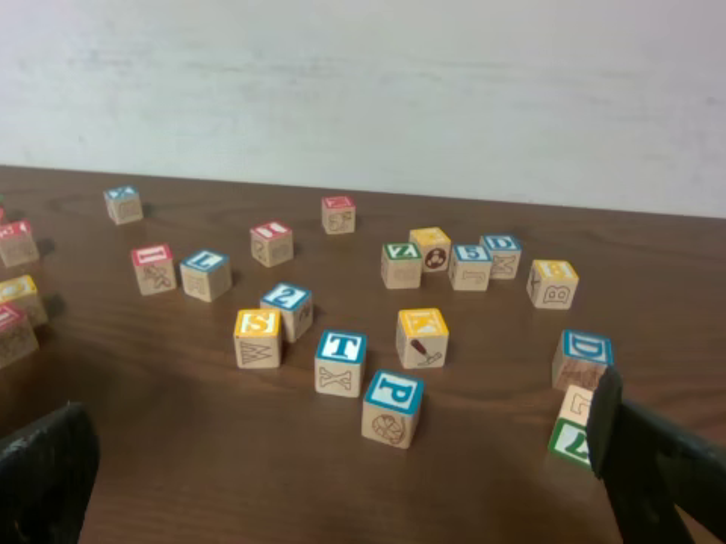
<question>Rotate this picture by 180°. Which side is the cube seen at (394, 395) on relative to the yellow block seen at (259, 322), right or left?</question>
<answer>left</answer>
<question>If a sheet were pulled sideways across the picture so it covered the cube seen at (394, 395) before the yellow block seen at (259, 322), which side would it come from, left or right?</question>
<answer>right</answer>
